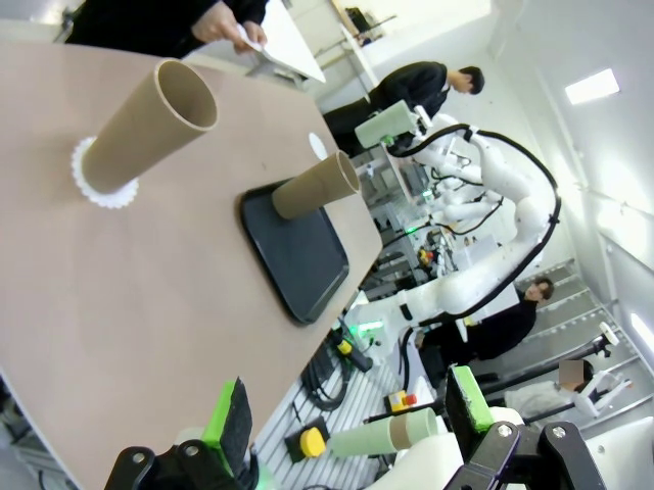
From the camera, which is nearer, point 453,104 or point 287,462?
point 287,462

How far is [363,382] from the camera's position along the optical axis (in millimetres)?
1092

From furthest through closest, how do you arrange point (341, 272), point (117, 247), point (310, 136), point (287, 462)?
point (310, 136) → point (341, 272) → point (287, 462) → point (117, 247)

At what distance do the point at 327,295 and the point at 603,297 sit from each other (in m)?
4.916

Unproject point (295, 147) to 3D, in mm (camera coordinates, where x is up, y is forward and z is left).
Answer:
(268, 933, 77)

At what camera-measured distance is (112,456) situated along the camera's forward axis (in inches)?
10.67

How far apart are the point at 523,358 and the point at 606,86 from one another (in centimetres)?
297.8

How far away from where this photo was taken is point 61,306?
0.288m

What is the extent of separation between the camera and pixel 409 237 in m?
2.514

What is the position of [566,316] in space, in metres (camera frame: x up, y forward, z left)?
(-0.808, 3.904, -2.979)

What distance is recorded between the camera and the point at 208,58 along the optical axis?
2.452 m

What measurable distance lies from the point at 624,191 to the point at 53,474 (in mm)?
4097

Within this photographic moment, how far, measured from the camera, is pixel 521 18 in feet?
10.349

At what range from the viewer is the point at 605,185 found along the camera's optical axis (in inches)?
122.83

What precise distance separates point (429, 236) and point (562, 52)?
2.404 meters

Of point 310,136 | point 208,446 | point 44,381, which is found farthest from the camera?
point 310,136

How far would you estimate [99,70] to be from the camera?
41.3cm

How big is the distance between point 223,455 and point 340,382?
93.4 centimetres

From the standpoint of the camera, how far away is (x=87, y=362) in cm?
29.2

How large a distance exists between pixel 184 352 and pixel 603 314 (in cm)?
463.0

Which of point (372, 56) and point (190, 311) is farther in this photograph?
point (372, 56)

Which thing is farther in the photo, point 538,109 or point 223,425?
point 538,109

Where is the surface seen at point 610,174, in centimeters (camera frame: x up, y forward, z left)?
(78.3, 292.2, -286.8)
